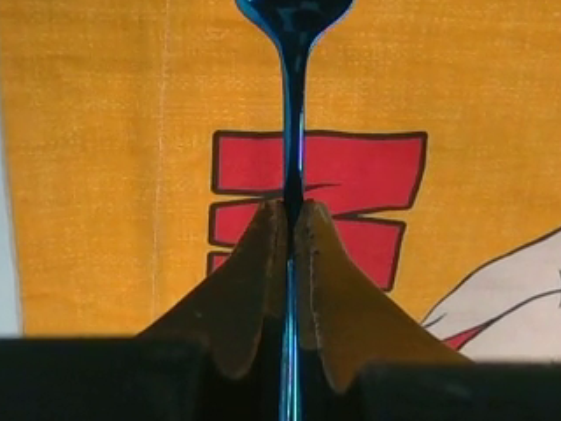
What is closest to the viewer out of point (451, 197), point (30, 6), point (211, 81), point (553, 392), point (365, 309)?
point (553, 392)

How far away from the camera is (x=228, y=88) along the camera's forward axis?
21.1 cm

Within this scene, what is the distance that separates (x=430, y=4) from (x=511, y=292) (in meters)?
0.142

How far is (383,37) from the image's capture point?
21.1cm

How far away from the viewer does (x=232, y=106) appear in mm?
215

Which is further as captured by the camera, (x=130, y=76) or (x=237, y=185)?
(x=237, y=185)

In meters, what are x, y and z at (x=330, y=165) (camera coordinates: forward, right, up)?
(0.236, 0.017, 0.016)

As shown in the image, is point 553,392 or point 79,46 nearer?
point 553,392

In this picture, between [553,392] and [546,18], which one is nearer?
[553,392]

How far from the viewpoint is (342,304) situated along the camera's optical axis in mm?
91

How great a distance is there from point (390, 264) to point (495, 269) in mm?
48

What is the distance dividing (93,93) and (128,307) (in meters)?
0.090

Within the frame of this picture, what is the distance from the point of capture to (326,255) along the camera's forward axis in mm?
110

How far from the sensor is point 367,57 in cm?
21.4

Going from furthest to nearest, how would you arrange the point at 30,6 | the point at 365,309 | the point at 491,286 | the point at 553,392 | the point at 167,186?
the point at 491,286 > the point at 167,186 > the point at 30,6 > the point at 365,309 > the point at 553,392

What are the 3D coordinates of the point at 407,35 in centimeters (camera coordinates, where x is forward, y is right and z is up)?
(21.2, 4.0, 5.5)

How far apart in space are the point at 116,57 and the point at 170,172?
1.76 inches

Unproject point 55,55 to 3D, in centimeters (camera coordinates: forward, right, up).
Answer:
(19.6, -6.6, 4.5)

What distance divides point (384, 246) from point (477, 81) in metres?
0.073

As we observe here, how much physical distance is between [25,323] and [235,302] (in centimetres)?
18.8

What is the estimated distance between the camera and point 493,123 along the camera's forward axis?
239mm

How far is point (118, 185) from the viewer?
0.743 ft

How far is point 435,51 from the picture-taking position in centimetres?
21.7
